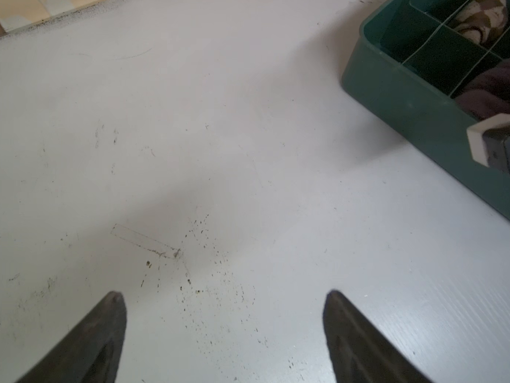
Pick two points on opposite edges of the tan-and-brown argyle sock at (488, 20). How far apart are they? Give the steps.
True span ≈ 5.4 cm
Edges: (469, 2), (501, 33)
Span in the image = √((501 - 469)² + (33 - 2)²) = 45 px
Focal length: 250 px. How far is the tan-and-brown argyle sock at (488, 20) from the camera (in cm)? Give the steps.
Distance from the camera = focal length × true span / span in the image = 250 × 5.4 / 45 = 30.0 cm
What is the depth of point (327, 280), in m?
0.266
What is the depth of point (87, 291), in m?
0.270
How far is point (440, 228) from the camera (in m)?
0.284
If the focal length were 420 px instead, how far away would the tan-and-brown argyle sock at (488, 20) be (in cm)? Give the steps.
Distance from the camera = focal length × true span / span in the image = 420 × 5.4 / 45 = 50.4 cm
